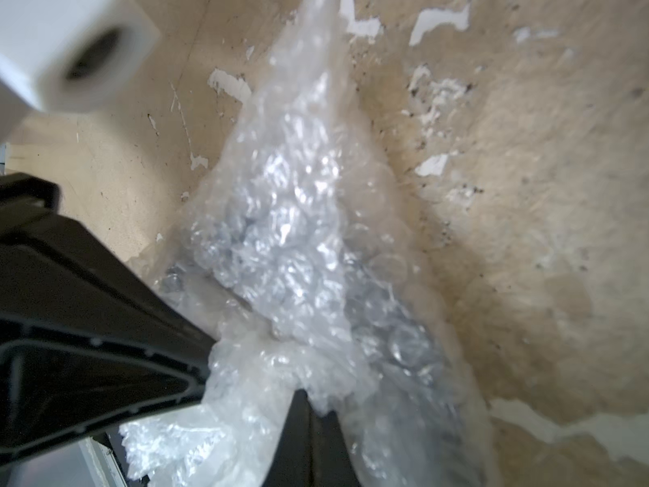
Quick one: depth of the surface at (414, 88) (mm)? 87 millimeters
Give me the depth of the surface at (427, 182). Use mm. 86 millimeters
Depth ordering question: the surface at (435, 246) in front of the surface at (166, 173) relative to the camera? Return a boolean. True
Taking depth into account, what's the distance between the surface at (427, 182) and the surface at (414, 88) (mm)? 28 millimeters
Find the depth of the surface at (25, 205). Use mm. 87 millimeters
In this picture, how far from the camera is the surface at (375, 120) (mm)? 94 millimeters
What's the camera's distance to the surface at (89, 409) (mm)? 88 millimeters
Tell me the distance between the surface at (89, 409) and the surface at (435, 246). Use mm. 126 millimeters
